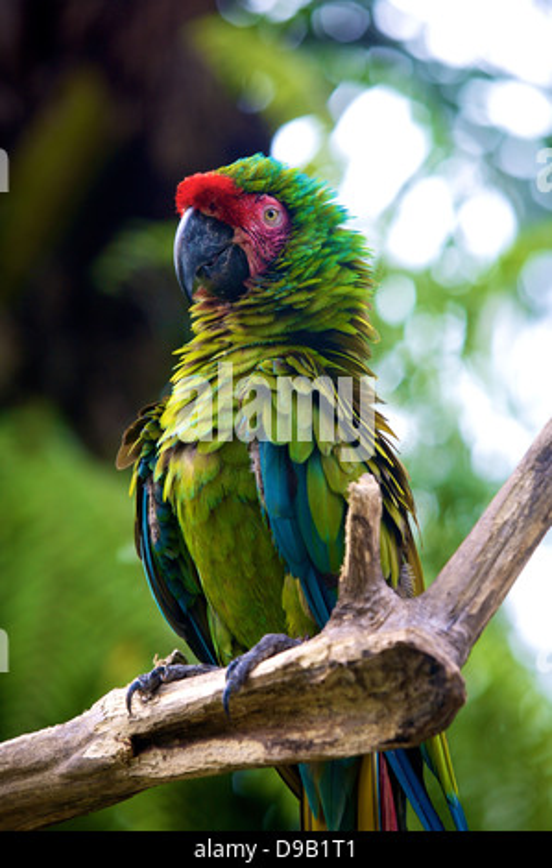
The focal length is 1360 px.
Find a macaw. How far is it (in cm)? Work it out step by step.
Pixel: (274, 460)
Edges: (240, 161), (318, 826)
Apparent span = √((318 − 240)² + (826 − 161)²) = 670 px
Physical span ≈ 39.0 cm
Distance from the camera = focal length × physical span ÷ apparent span = 1360 × 39.0 ÷ 670 = 79.2 cm
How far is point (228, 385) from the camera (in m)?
0.78
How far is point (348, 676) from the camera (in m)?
0.64
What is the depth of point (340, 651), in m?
0.64
